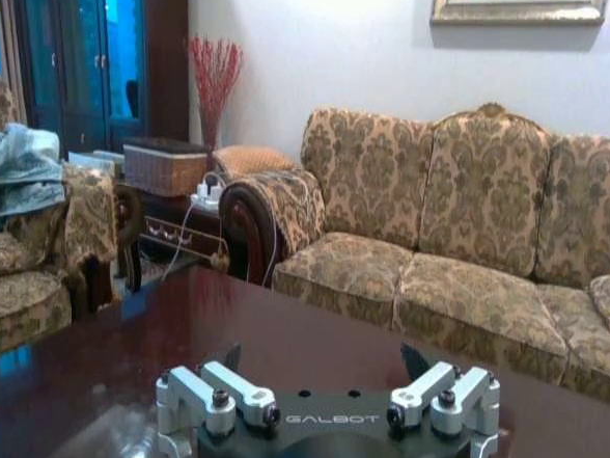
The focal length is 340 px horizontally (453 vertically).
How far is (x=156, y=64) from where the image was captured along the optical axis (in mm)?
2440

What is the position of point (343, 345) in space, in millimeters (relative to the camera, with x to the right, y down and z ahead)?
(98, 217, 836)

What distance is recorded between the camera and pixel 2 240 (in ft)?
3.576

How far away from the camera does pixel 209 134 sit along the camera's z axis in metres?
2.481

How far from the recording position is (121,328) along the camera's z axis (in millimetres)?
790

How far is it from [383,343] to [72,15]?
305.6 cm

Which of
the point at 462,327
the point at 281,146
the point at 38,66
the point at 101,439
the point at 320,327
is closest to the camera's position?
the point at 101,439

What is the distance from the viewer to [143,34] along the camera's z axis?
7.658 feet

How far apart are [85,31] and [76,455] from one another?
2.847 m

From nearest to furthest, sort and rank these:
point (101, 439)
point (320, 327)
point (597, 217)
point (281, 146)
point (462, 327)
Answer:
point (101, 439) → point (320, 327) → point (462, 327) → point (597, 217) → point (281, 146)

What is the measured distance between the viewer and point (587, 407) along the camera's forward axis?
72.1cm

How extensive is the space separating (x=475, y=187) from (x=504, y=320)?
2.247 ft

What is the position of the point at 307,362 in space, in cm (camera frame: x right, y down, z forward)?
(0.6, 22.7, 75.5)

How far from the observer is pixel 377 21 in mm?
2093

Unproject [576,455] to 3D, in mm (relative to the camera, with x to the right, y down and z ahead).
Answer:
(490, 307, 596)

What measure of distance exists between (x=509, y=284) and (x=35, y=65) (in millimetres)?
3705

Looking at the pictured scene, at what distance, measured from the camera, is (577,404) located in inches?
28.57

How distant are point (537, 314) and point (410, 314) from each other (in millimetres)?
469

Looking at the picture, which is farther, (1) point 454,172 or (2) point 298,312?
(1) point 454,172

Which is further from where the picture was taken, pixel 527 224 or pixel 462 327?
pixel 527 224

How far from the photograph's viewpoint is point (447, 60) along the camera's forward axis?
6.444 ft

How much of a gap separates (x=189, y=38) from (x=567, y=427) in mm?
2848

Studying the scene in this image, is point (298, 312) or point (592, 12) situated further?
point (592, 12)
